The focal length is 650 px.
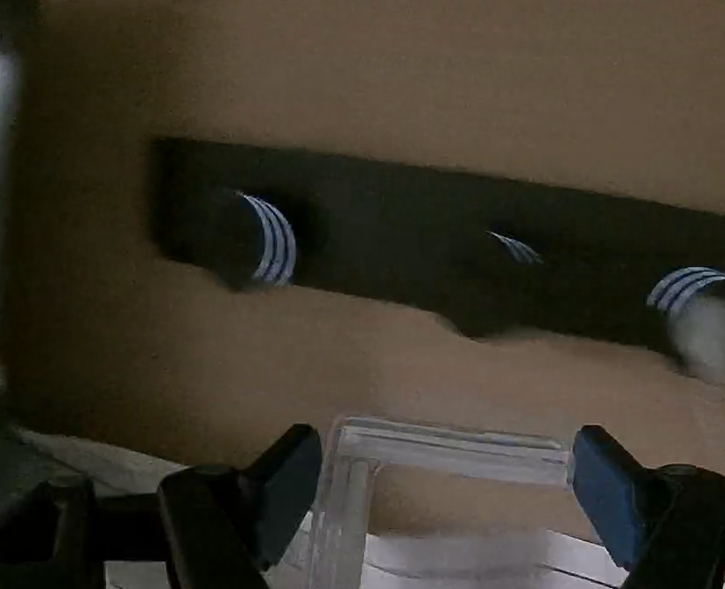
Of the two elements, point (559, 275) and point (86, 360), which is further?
point (86, 360)

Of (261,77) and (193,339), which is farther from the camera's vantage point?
(193,339)

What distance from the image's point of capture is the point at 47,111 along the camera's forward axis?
0.452 meters

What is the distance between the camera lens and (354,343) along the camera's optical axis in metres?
0.412

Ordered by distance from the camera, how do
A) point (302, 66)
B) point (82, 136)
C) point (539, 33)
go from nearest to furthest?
point (539, 33) < point (302, 66) < point (82, 136)

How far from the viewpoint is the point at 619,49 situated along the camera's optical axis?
1.066 ft

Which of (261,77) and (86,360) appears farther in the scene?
(86,360)

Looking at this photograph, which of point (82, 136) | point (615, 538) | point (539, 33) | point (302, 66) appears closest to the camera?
point (615, 538)

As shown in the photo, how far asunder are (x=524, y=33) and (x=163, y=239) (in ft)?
0.873

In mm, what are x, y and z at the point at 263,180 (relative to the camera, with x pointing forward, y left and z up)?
(400, 61, 69)

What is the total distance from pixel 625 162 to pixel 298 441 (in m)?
0.284

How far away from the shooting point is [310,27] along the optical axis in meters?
0.376

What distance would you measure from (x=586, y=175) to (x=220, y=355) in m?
0.262

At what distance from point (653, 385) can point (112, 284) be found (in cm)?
36.9

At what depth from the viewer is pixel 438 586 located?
39.2 cm

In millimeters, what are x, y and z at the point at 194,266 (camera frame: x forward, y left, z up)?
(436, 112, 18)

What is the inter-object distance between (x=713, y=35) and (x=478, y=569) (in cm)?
34.9

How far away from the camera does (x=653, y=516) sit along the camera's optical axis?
8.5cm

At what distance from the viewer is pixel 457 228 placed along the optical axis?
370mm

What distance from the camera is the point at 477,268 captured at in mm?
371

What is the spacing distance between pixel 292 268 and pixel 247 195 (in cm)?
5.1

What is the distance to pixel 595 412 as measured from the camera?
37.4 cm

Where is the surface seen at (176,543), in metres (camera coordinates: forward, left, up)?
(0.075, 0.023, -0.030)
